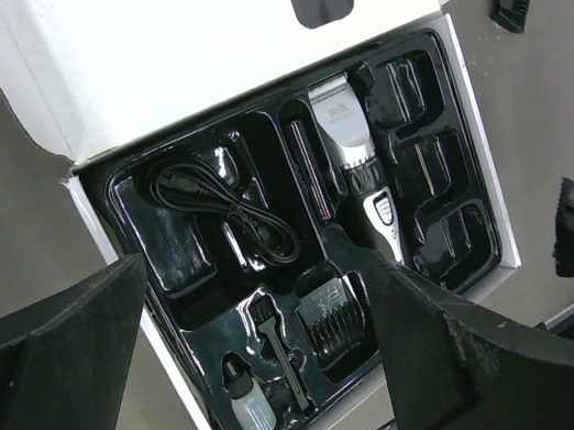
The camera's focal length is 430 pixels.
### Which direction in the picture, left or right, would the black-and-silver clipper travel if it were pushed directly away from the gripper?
right

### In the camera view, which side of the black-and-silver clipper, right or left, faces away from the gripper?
right

